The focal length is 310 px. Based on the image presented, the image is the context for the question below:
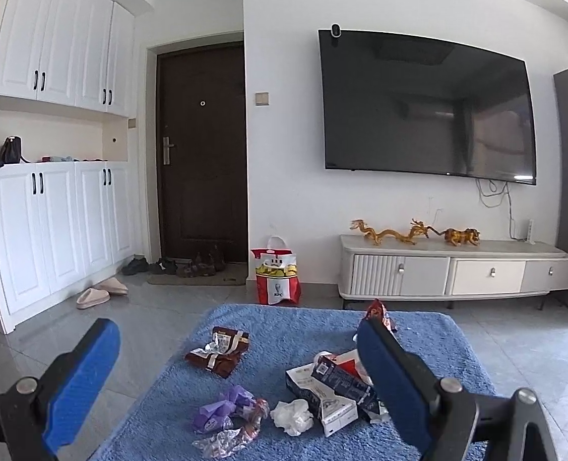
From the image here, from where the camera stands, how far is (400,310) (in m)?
1.737

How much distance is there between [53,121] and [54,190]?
1.987 ft

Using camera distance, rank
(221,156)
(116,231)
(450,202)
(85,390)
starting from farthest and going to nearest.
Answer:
(221,156)
(116,231)
(450,202)
(85,390)

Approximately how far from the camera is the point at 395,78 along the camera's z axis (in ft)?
5.382

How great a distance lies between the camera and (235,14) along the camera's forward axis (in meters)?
2.052

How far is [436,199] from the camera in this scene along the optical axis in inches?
70.26

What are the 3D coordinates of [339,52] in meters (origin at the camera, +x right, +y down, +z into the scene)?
(0.373, -1.078, 1.646)

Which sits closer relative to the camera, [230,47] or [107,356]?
[107,356]

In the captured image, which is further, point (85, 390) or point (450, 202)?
point (450, 202)

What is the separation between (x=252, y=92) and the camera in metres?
1.840

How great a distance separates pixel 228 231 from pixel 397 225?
1.430 meters

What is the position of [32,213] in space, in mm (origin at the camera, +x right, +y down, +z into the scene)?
(-1460, -103, 1366)

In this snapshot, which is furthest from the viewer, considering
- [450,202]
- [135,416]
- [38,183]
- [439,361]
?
[450,202]

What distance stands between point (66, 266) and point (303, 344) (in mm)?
1850

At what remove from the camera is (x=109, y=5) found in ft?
5.742

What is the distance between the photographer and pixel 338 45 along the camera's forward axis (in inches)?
64.51

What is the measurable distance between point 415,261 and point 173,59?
2.604 m

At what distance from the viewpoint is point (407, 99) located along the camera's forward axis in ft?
5.436

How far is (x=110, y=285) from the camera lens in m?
1.828

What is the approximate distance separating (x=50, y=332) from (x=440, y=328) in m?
1.805

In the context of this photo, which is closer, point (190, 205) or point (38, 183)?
point (38, 183)

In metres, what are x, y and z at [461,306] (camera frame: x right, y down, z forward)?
(1.171, 0.480, 1.734)

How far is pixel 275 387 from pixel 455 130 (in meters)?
1.848
